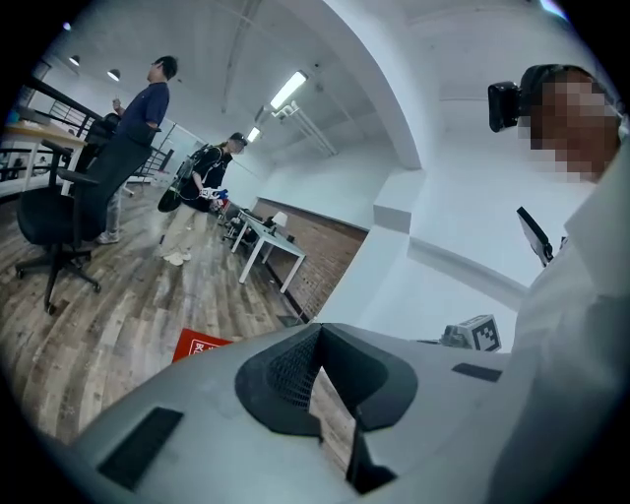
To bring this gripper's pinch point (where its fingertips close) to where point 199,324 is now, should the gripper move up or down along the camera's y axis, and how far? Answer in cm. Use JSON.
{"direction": "down", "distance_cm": 51.3}

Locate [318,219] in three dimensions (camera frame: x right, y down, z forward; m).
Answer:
(-0.001, -0.565, 2.526)

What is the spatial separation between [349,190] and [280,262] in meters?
1.767

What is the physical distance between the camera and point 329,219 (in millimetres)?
2324

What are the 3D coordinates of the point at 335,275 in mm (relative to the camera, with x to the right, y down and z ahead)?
(213, 299, 1886)

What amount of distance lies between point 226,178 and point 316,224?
4299 mm

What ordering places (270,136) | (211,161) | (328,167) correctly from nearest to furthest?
(211,161), (328,167), (270,136)

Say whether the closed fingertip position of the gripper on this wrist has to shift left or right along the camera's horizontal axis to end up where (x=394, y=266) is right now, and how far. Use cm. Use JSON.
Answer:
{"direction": "right", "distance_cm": 67.8}

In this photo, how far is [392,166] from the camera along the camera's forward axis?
1.740m

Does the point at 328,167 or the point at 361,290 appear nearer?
the point at 361,290

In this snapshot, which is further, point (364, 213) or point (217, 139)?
point (217, 139)

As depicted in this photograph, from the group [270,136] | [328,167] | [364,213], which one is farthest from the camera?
[270,136]

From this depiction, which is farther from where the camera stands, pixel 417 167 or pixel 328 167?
pixel 328 167

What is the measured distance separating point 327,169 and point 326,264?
6.359ft

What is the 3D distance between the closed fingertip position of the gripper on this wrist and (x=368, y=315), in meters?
1.374

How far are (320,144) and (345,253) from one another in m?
2.337

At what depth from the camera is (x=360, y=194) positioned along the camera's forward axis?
6.327ft

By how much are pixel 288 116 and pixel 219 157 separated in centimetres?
196.7

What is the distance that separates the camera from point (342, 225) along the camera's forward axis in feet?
6.908

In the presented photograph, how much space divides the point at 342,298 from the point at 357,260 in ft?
1.403

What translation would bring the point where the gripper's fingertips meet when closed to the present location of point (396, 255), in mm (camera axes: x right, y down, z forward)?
(700, -20, 1163)

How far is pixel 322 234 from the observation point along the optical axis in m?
2.314

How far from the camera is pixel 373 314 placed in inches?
52.14

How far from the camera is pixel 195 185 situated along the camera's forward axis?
44.04 inches

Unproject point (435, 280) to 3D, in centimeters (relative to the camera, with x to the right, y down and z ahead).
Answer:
(103.0, 24.9, 110.7)

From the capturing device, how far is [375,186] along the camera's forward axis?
5.948 ft

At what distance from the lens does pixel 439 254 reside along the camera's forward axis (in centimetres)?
113.6
